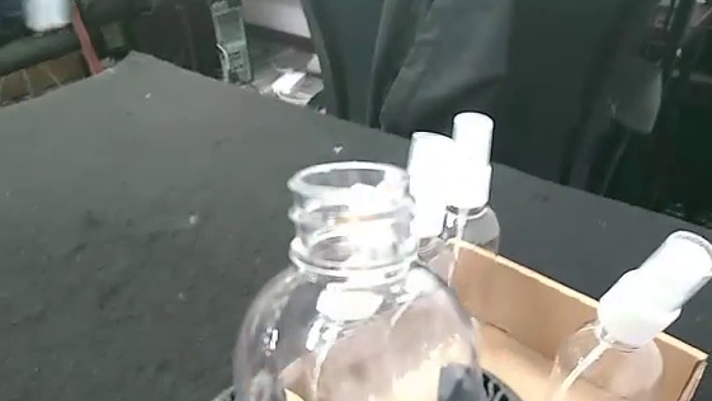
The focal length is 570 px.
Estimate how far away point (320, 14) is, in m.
0.765
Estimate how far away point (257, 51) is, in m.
2.202
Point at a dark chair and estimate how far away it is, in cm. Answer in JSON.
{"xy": [500, 59], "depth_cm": 66.3}
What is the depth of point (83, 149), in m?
0.488
